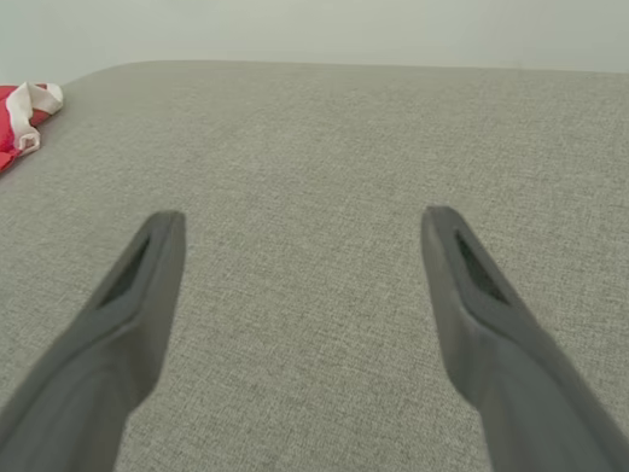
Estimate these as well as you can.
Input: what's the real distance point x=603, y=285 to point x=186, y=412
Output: Approximately 16.4 cm.
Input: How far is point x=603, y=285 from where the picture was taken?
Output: That's 22.2 cm.
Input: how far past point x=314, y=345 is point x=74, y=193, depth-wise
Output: It's 14.1 cm farther away.
